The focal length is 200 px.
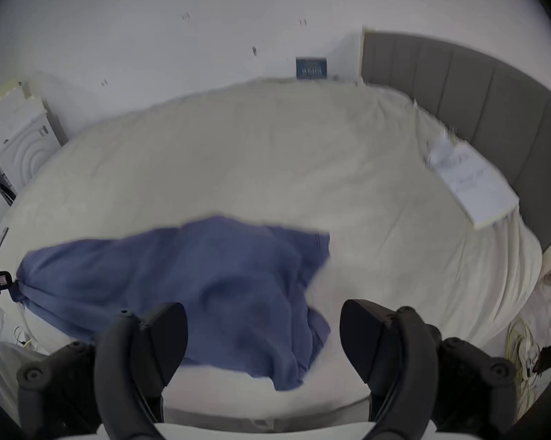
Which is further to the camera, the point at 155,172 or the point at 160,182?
the point at 155,172

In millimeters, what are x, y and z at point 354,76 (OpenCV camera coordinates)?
(493, -862, 925)

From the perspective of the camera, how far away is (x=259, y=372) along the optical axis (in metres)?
0.15

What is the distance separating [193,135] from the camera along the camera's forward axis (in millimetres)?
455

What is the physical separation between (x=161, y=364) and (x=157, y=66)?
1328 mm

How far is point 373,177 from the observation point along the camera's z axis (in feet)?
1.05

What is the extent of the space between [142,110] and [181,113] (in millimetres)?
548

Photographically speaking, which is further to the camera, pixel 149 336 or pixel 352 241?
pixel 352 241

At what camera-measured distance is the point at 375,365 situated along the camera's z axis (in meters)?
0.07

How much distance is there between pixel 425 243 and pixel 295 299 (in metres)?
0.21

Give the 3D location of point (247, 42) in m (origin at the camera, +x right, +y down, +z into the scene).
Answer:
(-0.136, -0.942, 0.758)

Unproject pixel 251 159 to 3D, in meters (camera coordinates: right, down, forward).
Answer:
(-0.046, -0.117, 0.367)

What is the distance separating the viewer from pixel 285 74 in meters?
0.92

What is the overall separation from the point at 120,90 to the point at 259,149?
122.4cm

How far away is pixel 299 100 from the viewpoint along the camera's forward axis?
565 millimetres

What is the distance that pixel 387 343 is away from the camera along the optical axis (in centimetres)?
6.4

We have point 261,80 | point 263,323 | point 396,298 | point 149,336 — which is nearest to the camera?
point 149,336

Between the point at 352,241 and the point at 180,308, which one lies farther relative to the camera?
the point at 352,241

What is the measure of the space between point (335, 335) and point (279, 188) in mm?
227

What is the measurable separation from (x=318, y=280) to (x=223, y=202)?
183 millimetres

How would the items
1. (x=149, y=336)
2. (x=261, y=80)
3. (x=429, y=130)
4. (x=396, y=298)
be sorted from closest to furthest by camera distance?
(x=149, y=336)
(x=396, y=298)
(x=429, y=130)
(x=261, y=80)

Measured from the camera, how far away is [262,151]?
381 millimetres

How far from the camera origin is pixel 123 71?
714mm
